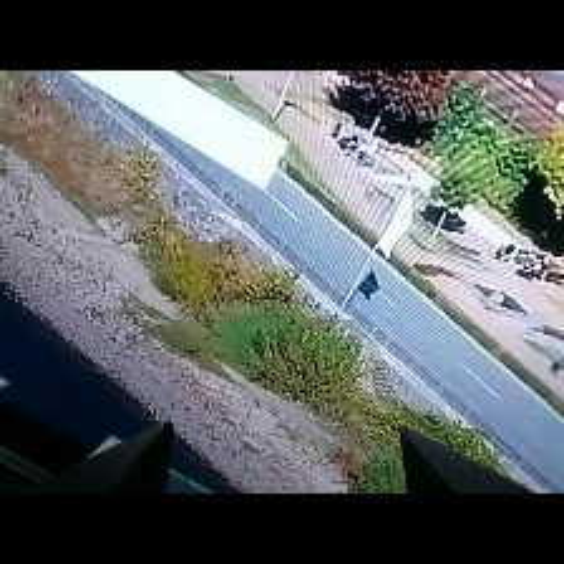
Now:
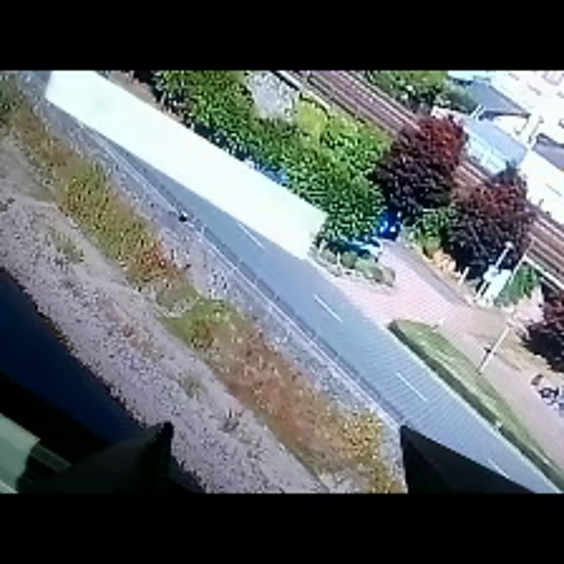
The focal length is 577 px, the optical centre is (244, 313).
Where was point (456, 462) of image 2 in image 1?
on the gripper
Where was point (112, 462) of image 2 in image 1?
on the gripper
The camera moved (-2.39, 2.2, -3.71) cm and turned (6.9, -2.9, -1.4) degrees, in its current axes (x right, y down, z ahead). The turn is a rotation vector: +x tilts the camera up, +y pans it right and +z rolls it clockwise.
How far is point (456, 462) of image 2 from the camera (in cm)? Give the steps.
In image 1: it moves with the camera, so can't triangulate
Estimated depth ~ 13.5 cm
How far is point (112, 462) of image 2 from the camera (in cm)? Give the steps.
In image 1: it moves with the camera, so can't triangulate
Estimated depth ~ 13.1 cm
